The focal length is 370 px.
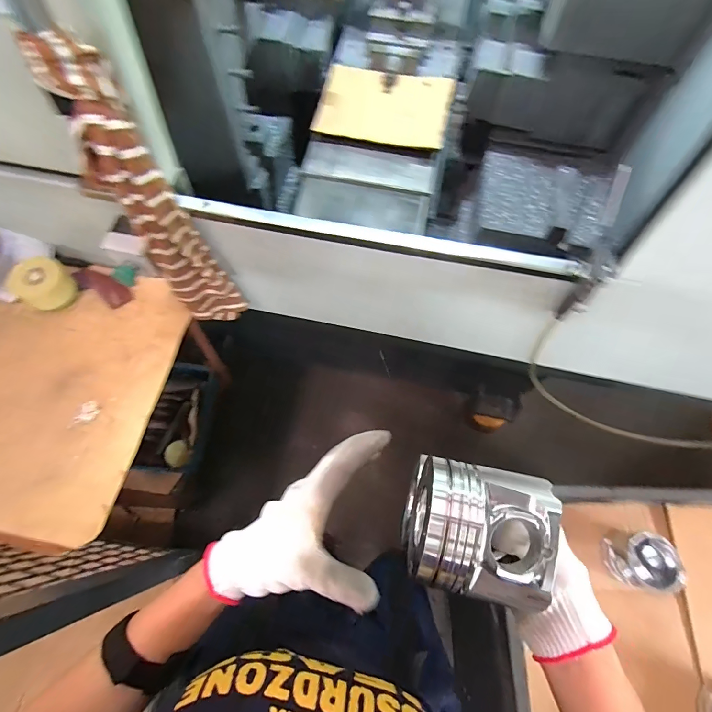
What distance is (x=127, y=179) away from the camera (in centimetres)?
46.4

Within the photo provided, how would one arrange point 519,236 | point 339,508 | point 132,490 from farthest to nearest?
point 339,508, point 132,490, point 519,236

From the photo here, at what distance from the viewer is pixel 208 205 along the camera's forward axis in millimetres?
601

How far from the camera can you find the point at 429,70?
2.709ft

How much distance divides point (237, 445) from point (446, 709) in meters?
1.089

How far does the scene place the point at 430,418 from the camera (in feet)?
4.606

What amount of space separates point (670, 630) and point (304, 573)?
32.24 inches

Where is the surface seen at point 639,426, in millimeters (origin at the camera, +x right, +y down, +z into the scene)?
(1002, 254, 1327)

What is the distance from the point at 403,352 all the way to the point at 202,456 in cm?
82.2

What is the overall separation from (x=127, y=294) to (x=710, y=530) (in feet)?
4.263

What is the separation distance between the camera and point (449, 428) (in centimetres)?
138.7

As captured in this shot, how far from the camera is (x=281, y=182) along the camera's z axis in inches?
39.62

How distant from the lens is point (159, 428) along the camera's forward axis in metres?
1.046

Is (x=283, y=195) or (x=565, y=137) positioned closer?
(x=565, y=137)

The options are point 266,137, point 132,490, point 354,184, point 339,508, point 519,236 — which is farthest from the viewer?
point 339,508

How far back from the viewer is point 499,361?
4.214ft

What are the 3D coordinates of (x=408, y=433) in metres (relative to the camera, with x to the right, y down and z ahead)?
(0.203, 0.304, 1.426)

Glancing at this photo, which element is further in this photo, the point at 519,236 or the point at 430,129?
the point at 519,236

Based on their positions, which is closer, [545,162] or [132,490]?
[545,162]

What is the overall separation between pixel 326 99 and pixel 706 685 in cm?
127.6

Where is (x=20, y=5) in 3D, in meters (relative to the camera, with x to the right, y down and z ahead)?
(-0.293, -0.305, 0.346)

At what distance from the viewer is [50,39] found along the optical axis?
1.193 ft

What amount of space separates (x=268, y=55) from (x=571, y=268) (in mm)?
732
